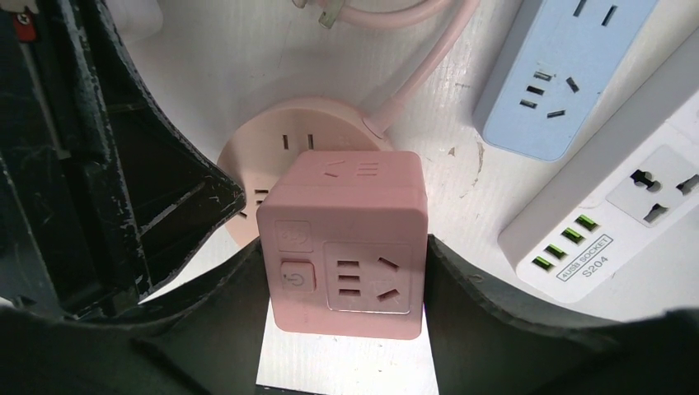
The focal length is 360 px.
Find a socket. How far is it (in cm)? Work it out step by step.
Location: (571, 36)
Opposite edges: (509, 33), (603, 90)
Size in the image = √((603 - 509)² + (90 - 33)²) = 110 px
Actual size ≈ 4.8 cm
Depth = focal length · actual size / size in the image = 360 · 4.8 / 110 = 15.7 cm
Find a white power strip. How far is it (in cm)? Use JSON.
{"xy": [622, 191], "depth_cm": 17.4}
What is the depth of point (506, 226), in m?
0.22
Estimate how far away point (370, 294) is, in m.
0.13
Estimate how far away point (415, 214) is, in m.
0.11
